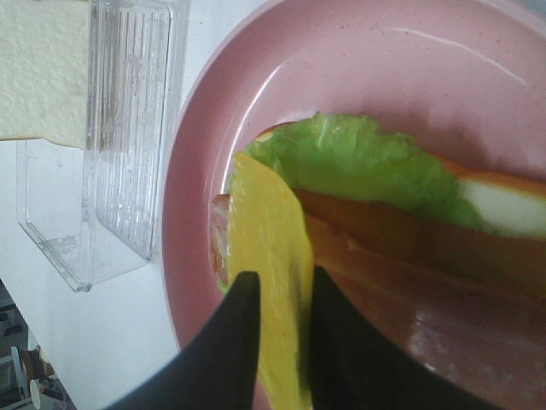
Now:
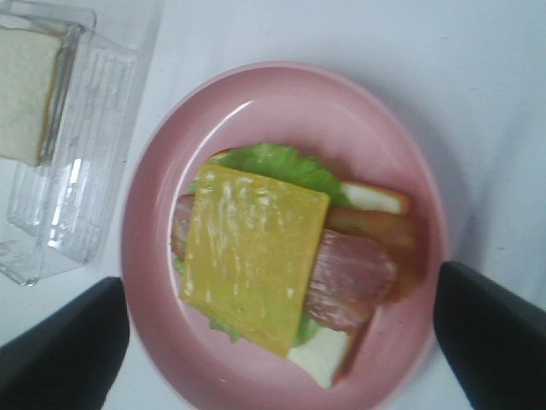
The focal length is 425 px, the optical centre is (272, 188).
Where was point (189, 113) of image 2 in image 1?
[224, 76]
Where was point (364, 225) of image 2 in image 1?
[509, 265]
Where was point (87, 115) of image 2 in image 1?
[134, 90]
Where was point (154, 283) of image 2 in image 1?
[206, 304]
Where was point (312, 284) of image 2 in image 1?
hidden
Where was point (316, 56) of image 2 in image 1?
out of view
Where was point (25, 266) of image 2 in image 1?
[82, 268]
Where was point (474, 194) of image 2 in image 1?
out of view
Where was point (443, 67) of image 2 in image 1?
out of view
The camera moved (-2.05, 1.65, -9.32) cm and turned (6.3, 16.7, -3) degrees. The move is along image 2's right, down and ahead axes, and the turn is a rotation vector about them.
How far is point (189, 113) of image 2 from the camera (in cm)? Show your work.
In image 1: (224, 76)
Lens distortion: small
Without the rotation = (224, 76) rotated by (-6.3, -16.7, 3) degrees = (98, 113)
Disparity in x = 98 - 189 = -91 px
Pixels from centre = 98 - 272 = -174 px
Depth = (focal length * move right - pixels from centre * move ahead) / disparity = (425 * (-2.05) - (-174) * (-9.32)) / (-91) = (-871.25 - 1621.68) / (-91) = -2492.93 / (-91) = 27.4 cm
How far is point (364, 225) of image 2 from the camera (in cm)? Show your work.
In image 1: (509, 265)
Lens distortion: small
Without the rotation = (509, 265) rotated by (-6.3, -16.7, 3) degrees = (365, 312)
Disparity in y = 312 - 225 = 87 px
Pixels from centre = 312 - 188 = 124 px
Depth = (focal length * move down - pixels from centre * move ahead) / disparity = (425 * 1.65 - 124 * (-9.32)) / 87 = (701.25 - (-1155.68)) / 87 = 1856.93 / 87 = 21.3 cm
